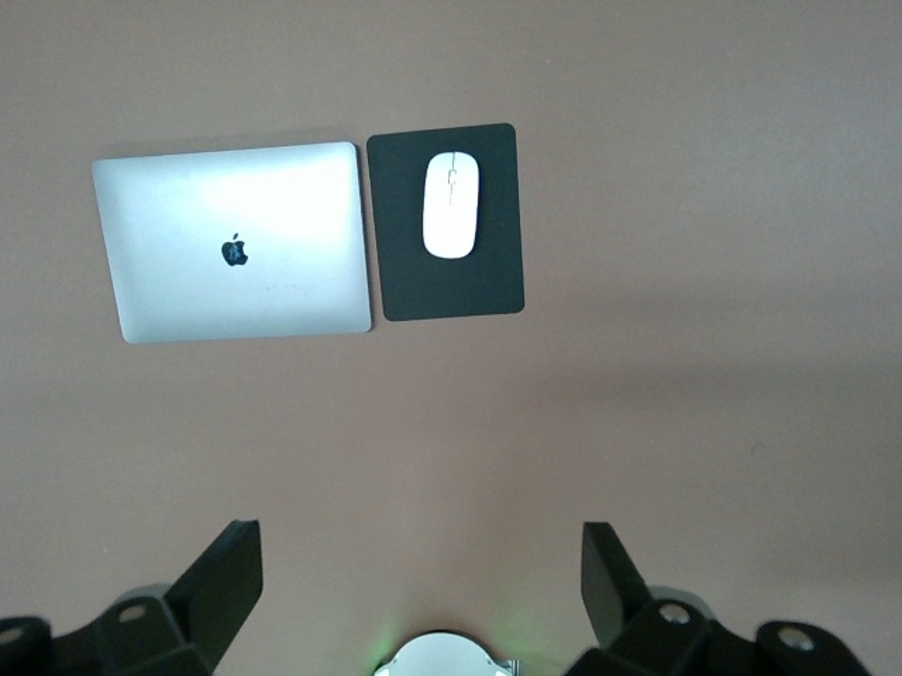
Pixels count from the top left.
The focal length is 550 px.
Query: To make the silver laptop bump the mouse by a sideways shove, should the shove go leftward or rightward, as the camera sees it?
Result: rightward
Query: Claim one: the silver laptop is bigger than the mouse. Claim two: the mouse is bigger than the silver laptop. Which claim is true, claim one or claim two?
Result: claim one
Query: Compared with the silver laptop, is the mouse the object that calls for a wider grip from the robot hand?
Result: no
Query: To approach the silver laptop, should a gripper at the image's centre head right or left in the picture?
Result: left
